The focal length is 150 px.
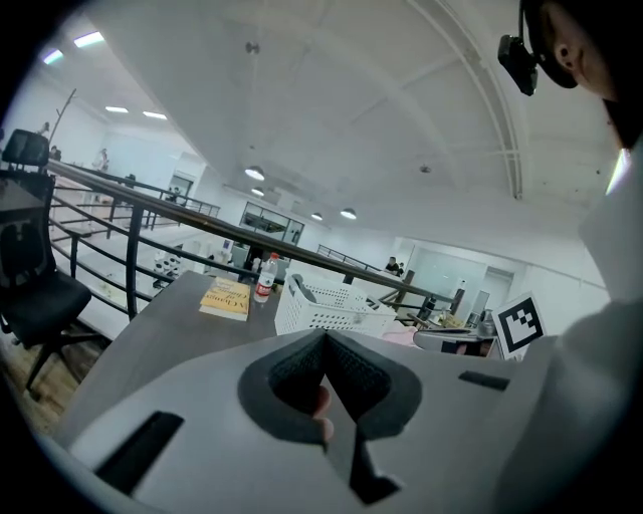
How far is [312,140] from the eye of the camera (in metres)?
3.249

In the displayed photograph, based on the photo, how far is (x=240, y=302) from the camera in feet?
1.679

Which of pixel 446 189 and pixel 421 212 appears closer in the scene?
pixel 446 189

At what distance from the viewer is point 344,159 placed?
3676 millimetres

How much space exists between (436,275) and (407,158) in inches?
147.44

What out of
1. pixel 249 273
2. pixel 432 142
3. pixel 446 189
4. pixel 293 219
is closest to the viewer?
pixel 249 273

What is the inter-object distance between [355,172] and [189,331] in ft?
15.607

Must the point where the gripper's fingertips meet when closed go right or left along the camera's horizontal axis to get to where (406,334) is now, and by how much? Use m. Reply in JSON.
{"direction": "right", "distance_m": 0.302}

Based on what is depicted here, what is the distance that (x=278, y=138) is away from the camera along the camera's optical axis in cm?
331.2

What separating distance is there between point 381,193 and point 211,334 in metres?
5.236

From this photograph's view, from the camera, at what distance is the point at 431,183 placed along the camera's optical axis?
10.460 ft

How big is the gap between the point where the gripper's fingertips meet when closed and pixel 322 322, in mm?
261

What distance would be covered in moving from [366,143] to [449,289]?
478.5cm

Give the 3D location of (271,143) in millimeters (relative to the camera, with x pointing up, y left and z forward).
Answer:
(3096, 1428, 3508)

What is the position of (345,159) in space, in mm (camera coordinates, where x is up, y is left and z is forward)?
(2591, -575, 3671)

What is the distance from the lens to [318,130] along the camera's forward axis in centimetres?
289.1

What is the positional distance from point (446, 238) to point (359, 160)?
2994mm

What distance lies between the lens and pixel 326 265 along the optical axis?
3.229ft

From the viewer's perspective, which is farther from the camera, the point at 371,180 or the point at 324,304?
the point at 371,180

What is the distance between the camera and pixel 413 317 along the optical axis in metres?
1.402

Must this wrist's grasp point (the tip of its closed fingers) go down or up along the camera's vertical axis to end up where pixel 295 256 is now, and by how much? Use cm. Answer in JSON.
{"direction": "up", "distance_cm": 4.6}

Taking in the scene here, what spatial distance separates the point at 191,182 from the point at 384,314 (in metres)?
5.937

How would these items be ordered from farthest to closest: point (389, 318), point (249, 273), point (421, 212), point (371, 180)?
point (371, 180) → point (421, 212) → point (249, 273) → point (389, 318)

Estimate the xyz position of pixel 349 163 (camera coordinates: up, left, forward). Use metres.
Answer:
(2.537, -0.698, 3.776)

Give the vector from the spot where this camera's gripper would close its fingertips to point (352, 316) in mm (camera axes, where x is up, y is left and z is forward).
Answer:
(-109, -67, 270)

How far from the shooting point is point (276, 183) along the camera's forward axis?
5711mm

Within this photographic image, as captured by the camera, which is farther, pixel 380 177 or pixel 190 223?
pixel 380 177
